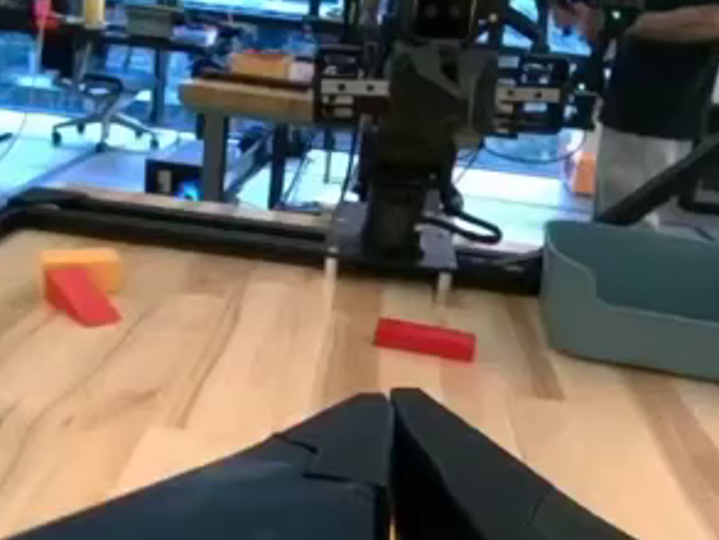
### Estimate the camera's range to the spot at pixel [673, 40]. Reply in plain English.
Seen from the camera, the spot at pixel [673, 40] lies at a depth of 211.5 cm.

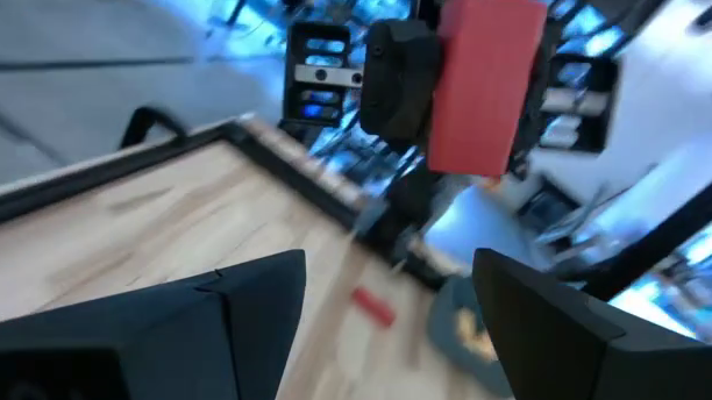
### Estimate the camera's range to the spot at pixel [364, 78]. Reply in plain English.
Seen from the camera, the spot at pixel [364, 78] lies at a depth of 19.7 cm.

